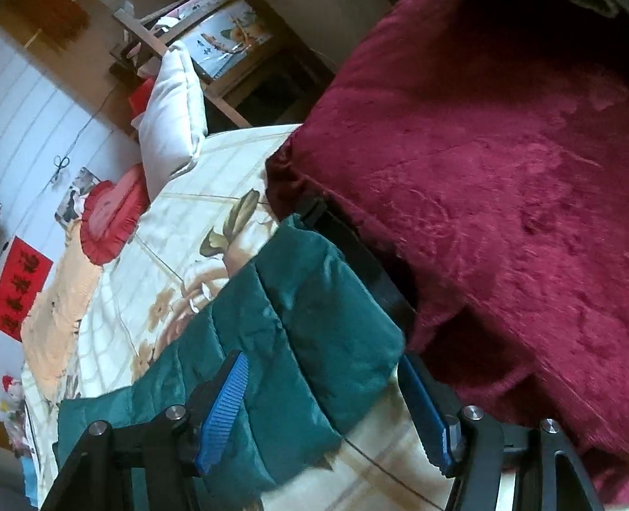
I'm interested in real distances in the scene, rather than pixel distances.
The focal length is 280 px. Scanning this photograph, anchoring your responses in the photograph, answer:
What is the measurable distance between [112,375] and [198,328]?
0.829ft

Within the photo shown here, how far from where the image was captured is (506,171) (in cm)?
11.5

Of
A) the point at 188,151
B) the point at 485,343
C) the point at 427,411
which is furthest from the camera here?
the point at 188,151

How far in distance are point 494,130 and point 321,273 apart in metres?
0.127

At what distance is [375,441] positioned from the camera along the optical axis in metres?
0.109

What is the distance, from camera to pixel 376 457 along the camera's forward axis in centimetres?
10.4

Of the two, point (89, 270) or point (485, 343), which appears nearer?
point (485, 343)

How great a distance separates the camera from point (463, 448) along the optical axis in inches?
2.22

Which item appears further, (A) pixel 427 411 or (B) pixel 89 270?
(B) pixel 89 270

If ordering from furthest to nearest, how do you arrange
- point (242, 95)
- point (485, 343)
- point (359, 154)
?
1. point (242, 95)
2. point (359, 154)
3. point (485, 343)

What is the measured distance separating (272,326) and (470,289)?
9.6cm

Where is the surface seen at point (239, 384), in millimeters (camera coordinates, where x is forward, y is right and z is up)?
(102, -30, -51)

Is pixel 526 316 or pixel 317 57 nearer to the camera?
pixel 526 316

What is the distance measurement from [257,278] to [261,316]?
24 mm

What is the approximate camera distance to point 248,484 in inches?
4.34

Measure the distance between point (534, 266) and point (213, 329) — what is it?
0.177 metres

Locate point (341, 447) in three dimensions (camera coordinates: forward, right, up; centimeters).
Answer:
(11.5, 1.3, -9.3)

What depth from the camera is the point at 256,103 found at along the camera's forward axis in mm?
803

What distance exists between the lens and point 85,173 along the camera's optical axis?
858mm

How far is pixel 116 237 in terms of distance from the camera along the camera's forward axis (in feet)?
2.390

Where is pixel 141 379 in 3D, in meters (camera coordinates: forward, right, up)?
(0.203, -0.157, -0.107)

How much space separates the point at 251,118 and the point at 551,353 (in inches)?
35.48

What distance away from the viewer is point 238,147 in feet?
1.344
